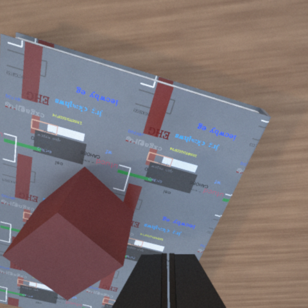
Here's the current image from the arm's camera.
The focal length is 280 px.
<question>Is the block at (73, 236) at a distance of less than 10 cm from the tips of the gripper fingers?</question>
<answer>Yes.</answer>
